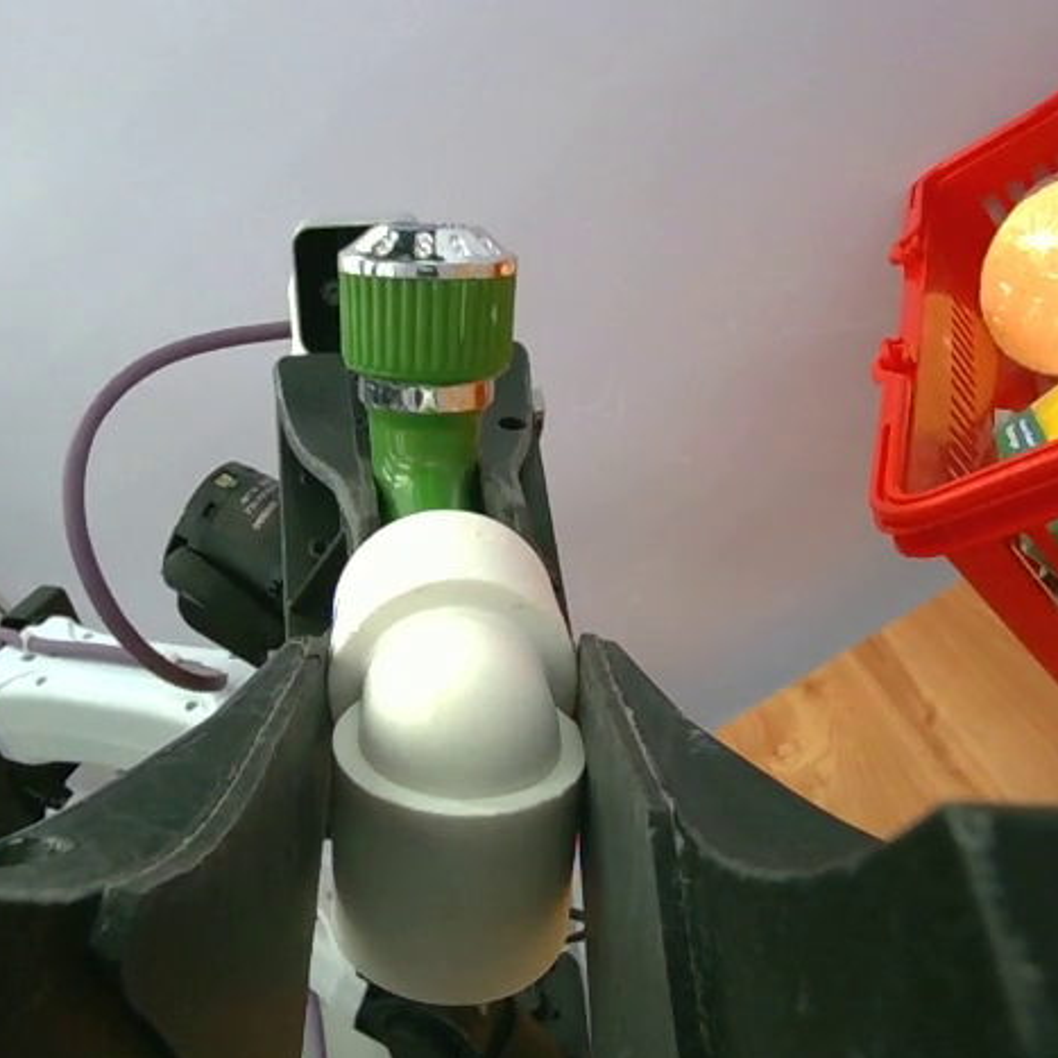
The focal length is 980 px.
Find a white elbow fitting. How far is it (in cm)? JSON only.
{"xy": [454, 667], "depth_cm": 12.5}
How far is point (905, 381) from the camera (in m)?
0.426
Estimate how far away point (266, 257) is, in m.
0.699
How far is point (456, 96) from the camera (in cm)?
66.2
